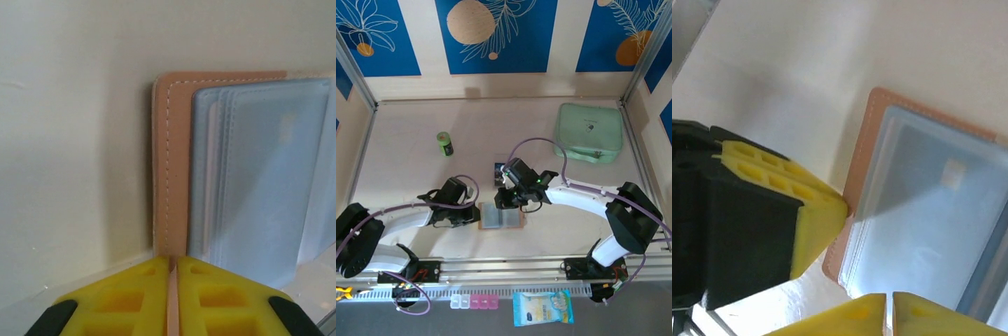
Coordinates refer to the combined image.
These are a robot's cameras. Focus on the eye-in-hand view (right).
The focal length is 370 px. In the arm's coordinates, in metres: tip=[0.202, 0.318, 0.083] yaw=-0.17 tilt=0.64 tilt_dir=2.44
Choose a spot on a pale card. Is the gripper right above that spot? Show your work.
Pale card: pixel (956, 177)
Going straight down, the gripper lands at: (974, 244)
Offset right in the image: about -0.009 m
Offset up in the image: about 0.026 m
Image right, in the arm's axes = (cos(yaw), sin(yaw)) = (cos(-0.17), sin(-0.17)) = (0.986, -0.169)
Image up, in the arm's axes = (-sin(yaw), cos(yaw)) = (0.169, 0.986)
Move = offset right * image right + offset up * image up = -0.009 * (0.986, -0.169) + 0.026 * (0.169, 0.986) = (-0.004, 0.027) m
Target = tip + move = (0.202, 0.318) + (-0.004, 0.027) = (0.198, 0.345) m
Length of the move = sqrt((-0.004)^2 + 0.027^2) = 0.027 m
Lined up (within 0.02 m)? 0.027 >= 0.02, so no
